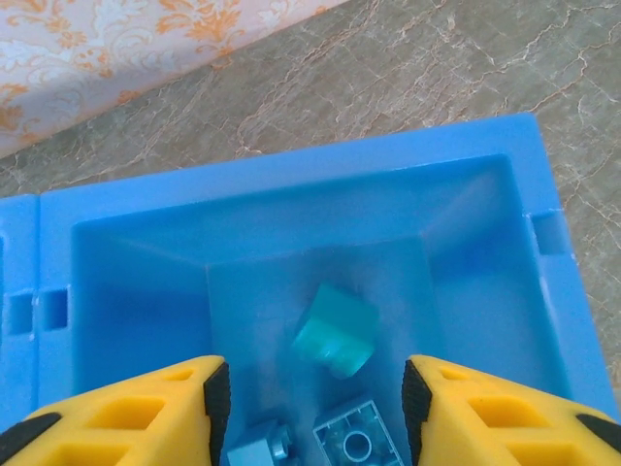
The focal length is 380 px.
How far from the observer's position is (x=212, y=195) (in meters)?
0.11

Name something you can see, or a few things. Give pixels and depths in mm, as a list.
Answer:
- tilted teal brick (335,330): 170 mm

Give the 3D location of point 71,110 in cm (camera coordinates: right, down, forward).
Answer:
(-15.7, -7.7, 24.3)

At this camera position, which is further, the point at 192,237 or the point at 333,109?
the point at 333,109

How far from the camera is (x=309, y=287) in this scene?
0.21 meters

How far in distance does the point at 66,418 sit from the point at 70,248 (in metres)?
0.07

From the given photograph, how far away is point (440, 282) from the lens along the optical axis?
194 millimetres

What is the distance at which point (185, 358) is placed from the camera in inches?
6.88

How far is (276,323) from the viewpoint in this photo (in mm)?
209

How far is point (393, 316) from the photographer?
0.672ft

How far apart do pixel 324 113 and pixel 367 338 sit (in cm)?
14.0

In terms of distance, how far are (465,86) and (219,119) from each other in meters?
0.16

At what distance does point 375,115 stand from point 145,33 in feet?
0.47

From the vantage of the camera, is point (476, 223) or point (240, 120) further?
point (240, 120)

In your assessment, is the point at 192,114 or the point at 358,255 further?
the point at 192,114

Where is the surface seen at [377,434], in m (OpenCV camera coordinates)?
(0.030, 0.096, 0.177)

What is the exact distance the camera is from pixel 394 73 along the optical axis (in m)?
0.24

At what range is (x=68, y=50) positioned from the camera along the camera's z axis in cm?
20.8
